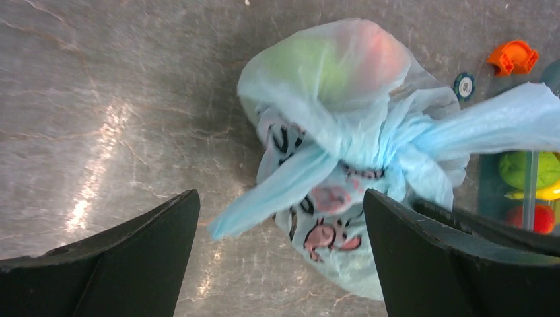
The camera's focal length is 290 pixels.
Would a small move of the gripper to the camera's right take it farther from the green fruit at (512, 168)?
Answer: No.
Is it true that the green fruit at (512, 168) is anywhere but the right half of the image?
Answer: No.
